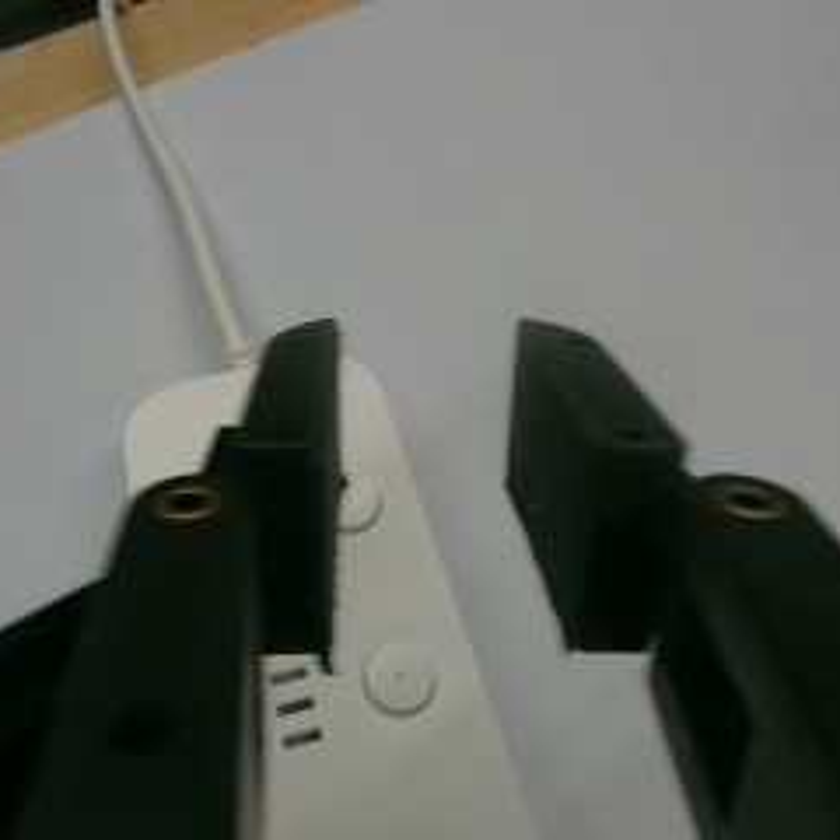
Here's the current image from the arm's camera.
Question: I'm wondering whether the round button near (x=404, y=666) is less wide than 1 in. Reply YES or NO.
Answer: YES

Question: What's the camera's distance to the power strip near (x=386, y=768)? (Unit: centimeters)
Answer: I'd say 15.1 cm.

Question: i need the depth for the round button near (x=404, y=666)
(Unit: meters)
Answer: About 0.160 m from the camera.

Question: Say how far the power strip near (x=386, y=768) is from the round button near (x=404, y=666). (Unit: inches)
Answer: roughly 0.8 in

